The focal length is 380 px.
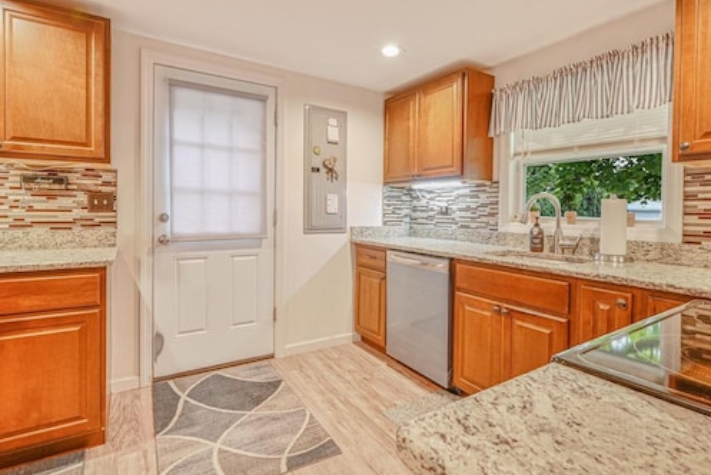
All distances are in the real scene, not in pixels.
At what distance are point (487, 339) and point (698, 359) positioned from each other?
1.44 meters

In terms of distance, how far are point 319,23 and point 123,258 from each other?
6.03ft

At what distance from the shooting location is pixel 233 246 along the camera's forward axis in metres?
2.71

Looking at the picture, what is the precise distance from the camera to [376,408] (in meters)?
2.23

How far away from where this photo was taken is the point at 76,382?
173cm

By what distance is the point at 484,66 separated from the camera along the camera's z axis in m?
2.71

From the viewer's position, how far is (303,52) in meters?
2.49

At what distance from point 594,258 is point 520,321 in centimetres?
57

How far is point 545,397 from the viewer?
569mm

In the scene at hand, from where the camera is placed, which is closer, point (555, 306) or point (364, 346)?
point (555, 306)

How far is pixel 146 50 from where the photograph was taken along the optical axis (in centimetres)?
231

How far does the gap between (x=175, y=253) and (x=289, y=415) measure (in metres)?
1.25

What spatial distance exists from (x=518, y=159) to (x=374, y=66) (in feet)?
4.03

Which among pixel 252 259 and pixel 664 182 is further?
pixel 252 259

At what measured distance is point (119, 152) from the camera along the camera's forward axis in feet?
7.48

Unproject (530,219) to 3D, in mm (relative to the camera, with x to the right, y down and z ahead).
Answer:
(1125, -121, 2476)

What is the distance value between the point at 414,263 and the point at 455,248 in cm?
30

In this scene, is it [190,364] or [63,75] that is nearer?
[63,75]

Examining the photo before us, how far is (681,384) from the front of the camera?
2.01ft

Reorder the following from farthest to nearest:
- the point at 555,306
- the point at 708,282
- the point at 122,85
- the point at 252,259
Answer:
the point at 252,259 > the point at 122,85 > the point at 555,306 > the point at 708,282

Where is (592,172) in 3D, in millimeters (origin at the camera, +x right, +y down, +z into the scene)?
(1467, -408, 2360)

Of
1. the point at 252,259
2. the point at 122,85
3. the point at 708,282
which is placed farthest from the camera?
the point at 252,259

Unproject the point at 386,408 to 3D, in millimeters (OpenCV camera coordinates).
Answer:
(176, 963, 2227)
